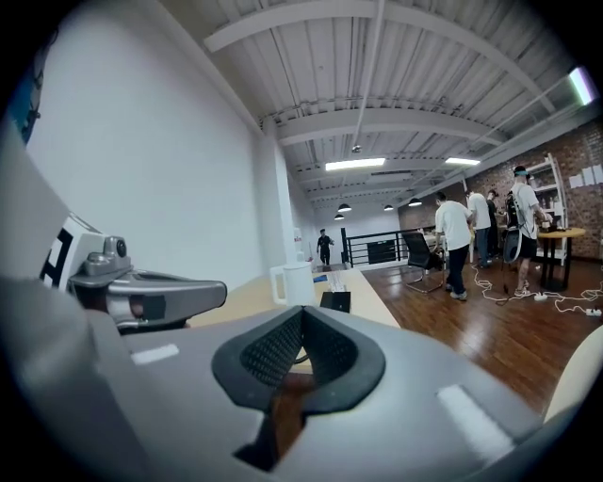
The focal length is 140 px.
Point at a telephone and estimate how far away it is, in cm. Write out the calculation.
Position in the image: (336, 302)
Edges: (320, 302), (350, 302)
Apparent span = 350 − 320 = 30 px
True span ≈ 11.3 cm
Distance from the camera = focal length × true span ÷ apparent span = 140 × 11.3 ÷ 30 = 52.7 cm
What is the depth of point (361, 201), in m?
4.830
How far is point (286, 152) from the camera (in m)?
2.725
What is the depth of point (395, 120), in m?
1.562
